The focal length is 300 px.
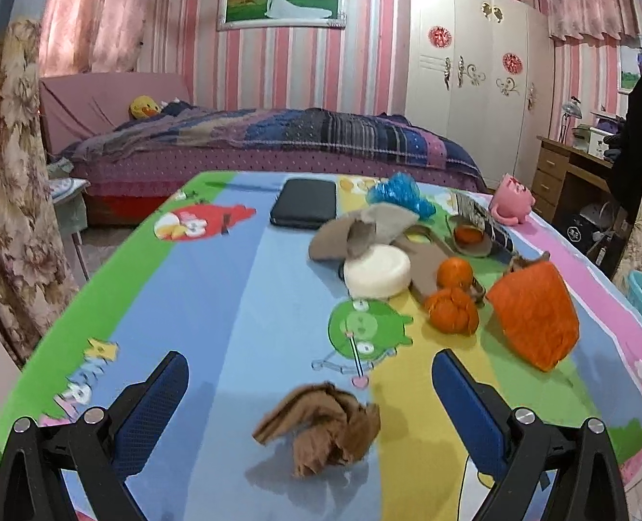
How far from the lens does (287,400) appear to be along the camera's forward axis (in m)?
0.125

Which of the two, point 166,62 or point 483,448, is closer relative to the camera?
point 483,448

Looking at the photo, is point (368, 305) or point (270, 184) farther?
point (270, 184)

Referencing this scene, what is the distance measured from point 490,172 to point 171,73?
3317 millimetres

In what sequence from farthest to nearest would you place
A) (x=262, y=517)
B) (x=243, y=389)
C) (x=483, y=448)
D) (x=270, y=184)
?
1. (x=270, y=184)
2. (x=243, y=389)
3. (x=262, y=517)
4. (x=483, y=448)

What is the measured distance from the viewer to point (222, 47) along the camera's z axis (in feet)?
8.044

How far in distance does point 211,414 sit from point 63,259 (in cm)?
77.9

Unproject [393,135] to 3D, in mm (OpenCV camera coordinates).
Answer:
(309, -526, 1155)

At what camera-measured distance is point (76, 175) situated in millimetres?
1168

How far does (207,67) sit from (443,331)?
3.437m

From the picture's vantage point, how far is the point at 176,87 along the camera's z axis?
2428 mm

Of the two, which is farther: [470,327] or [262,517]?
[470,327]

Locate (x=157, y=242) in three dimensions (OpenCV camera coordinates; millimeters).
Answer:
(-188, -23, 308)

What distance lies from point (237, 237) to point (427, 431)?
0.890 feet

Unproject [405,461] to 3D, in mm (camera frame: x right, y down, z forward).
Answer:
(46, 106, 127)

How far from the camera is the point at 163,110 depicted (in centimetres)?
205.7

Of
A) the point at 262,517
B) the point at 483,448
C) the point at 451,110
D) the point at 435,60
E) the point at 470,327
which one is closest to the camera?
the point at 483,448

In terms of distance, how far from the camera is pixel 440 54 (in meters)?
1.952

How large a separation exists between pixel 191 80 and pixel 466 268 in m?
3.462

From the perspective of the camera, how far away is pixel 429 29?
184.6 cm

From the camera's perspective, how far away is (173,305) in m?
0.221

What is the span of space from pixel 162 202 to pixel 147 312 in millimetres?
1262

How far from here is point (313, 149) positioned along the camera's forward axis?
113.5cm
